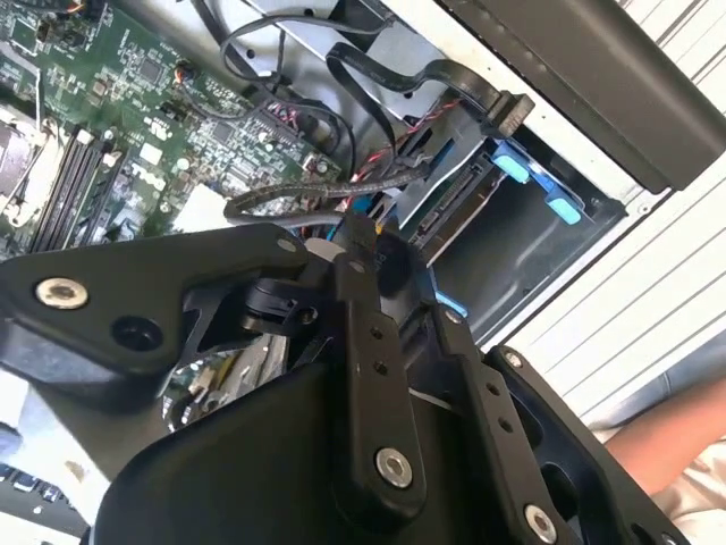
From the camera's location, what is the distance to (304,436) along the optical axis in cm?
7.2

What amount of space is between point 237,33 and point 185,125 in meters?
0.120

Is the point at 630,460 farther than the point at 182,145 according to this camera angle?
Yes

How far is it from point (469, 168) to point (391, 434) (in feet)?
0.502

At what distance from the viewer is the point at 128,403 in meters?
0.067

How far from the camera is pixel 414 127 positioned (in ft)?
0.790

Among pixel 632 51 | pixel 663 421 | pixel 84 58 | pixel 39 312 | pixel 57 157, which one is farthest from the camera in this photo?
pixel 663 421

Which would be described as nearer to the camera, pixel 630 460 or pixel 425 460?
pixel 425 460

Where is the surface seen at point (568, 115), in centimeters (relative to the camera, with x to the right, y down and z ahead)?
(7.8, -5.9, 16.7)

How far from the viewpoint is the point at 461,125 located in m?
0.221

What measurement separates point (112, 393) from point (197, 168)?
0.966 ft

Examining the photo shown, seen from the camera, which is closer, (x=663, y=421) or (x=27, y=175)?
(x=27, y=175)

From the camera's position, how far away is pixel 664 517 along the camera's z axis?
0.280 feet

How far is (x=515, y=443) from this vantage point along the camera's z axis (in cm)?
8.1

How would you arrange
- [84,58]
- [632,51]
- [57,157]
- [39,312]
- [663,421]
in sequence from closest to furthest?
[39,312] < [632,51] < [84,58] < [57,157] < [663,421]

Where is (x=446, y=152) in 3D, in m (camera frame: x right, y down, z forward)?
(0.041, -0.058, 0.218)

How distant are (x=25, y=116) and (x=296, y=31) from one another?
219 millimetres

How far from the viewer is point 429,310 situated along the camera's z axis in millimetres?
125

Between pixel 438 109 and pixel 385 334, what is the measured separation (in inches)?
6.95

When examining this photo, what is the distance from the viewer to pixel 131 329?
7.0 centimetres

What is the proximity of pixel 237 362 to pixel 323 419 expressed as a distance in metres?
0.335

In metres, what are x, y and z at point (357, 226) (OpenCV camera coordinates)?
(-0.001, -0.014, 0.136)

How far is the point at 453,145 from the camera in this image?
0.707 feet
